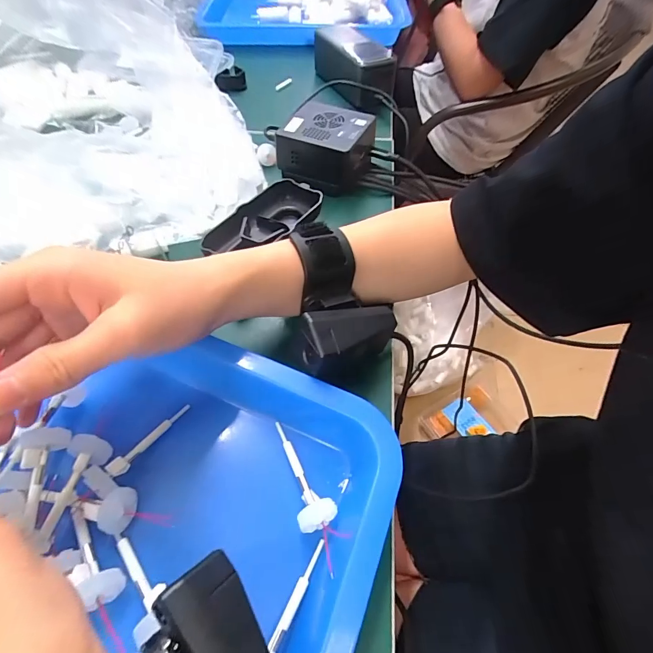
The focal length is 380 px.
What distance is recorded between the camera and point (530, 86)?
72.6 centimetres

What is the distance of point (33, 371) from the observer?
154 mm

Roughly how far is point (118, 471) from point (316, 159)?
30.1 centimetres

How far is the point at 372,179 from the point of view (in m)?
0.38

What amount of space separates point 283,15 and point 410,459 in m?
0.72

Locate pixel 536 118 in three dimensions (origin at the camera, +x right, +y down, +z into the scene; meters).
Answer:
(0.487, -0.481, 0.898)

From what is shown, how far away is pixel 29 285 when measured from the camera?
15.9 centimetres

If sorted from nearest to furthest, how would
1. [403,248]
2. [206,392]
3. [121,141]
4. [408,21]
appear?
[206,392] < [403,248] < [121,141] < [408,21]

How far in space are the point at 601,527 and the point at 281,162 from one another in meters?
0.43

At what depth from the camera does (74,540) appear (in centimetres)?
18.6

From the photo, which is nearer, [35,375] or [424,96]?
[35,375]

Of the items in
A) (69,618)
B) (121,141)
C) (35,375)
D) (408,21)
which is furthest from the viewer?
(408,21)

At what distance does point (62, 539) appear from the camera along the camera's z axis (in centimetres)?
18.5

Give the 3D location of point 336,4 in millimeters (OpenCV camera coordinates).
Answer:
(17, -555, 670)

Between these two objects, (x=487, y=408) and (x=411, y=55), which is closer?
(x=487, y=408)

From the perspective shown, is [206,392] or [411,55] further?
[411,55]

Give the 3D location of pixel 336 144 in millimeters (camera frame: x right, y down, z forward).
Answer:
(9, -164, 349)

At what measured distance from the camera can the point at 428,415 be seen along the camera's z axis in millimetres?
982

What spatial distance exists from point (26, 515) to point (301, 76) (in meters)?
0.57

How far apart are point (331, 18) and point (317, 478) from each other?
789mm

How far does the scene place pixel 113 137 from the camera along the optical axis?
0.45 m

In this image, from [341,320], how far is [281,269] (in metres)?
0.05

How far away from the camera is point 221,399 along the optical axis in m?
0.24
